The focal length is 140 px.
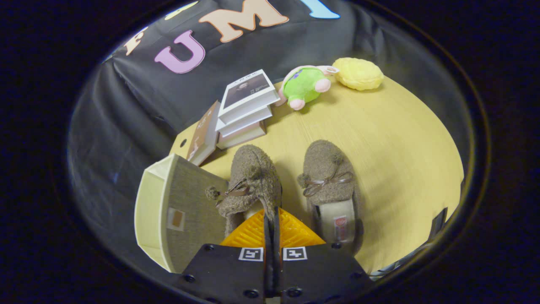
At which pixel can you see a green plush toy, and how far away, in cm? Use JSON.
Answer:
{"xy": [306, 86], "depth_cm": 30.7}

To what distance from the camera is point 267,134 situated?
0.379 metres

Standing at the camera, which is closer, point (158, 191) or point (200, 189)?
point (200, 189)

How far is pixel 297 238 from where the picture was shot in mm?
87

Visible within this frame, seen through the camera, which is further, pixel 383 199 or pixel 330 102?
pixel 330 102

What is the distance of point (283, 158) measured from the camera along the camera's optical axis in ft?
1.048

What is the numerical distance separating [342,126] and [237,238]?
0.326m

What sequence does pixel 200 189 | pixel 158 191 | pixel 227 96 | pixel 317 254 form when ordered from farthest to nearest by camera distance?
pixel 227 96 → pixel 158 191 → pixel 200 189 → pixel 317 254

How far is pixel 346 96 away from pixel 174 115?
99.6cm

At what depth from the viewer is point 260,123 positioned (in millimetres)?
367

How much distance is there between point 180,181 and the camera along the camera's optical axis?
195 millimetres

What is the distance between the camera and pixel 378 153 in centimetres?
22.8

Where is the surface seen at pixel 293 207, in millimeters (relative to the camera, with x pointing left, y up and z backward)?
(-40, -111, -252)

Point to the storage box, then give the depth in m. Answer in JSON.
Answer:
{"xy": [168, 211], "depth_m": 0.149}

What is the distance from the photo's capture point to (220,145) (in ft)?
1.304

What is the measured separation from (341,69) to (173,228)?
1.966 feet

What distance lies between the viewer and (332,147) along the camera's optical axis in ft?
0.698

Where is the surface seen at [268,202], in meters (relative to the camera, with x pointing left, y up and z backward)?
(0.005, -0.053, -0.133)

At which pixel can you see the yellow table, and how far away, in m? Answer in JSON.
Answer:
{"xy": [379, 139], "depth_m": 0.240}

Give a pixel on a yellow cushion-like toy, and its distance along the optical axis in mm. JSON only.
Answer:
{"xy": [358, 74], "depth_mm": 274}

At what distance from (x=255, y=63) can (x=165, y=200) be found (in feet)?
2.489
